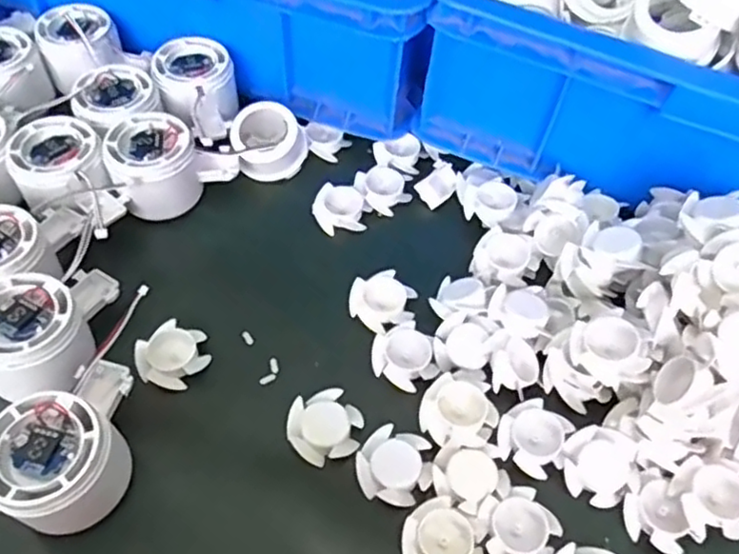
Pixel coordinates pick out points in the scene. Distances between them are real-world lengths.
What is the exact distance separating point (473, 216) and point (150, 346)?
0.23 metres

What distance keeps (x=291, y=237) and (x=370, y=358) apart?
0.12 m

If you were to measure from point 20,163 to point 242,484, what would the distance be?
9.62 inches

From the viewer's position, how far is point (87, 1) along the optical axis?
20.44 inches

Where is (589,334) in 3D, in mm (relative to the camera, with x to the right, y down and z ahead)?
(121, 32, 360)

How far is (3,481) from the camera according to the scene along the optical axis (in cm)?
29.8

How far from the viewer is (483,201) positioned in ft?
1.49

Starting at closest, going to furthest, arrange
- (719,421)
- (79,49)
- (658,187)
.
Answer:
(719,421) → (658,187) → (79,49)

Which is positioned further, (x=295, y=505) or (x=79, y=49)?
(x=79, y=49)

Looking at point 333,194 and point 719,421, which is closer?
point 719,421

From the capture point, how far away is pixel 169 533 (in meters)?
0.34

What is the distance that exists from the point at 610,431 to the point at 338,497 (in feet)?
0.50

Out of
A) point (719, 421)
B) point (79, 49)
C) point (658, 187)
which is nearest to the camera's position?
point (719, 421)

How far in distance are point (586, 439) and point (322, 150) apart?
276mm

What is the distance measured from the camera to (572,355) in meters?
0.36

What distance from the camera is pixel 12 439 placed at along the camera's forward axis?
307 mm

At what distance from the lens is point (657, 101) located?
1.251 ft

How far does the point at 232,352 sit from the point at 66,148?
0.572ft

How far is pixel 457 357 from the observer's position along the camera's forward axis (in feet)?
1.27

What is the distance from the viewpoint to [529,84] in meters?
0.42

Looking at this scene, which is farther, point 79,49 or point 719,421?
point 79,49

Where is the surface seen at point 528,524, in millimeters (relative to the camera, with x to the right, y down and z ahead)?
(82, 128, 339)

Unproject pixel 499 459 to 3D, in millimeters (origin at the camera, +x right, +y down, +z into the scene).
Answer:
(71, 100, 360)
